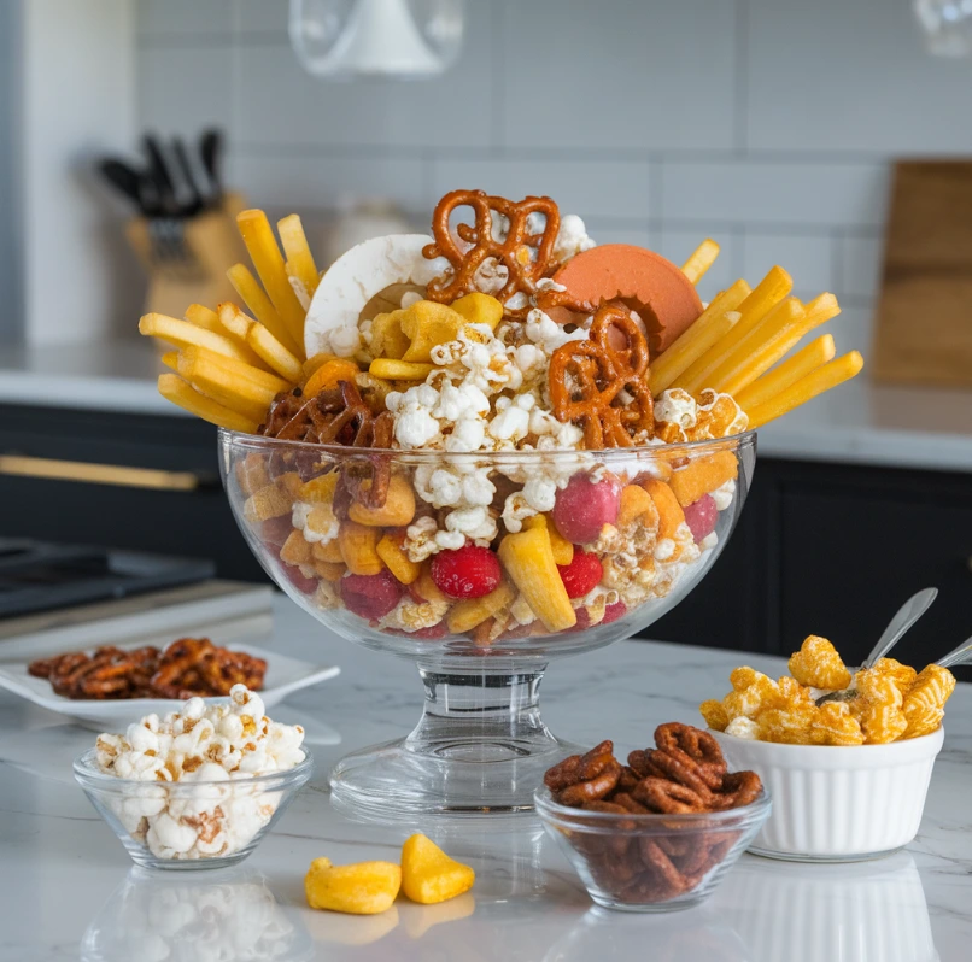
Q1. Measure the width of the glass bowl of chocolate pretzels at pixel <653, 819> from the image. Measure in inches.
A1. 3.3 in

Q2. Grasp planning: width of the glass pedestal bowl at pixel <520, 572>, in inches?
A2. 7.2 in

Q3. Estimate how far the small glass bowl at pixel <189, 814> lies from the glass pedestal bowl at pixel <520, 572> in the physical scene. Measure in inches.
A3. 6.5 in

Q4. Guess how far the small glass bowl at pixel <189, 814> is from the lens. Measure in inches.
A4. 36.7 in

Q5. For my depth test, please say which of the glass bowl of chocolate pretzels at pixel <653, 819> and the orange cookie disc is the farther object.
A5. the orange cookie disc

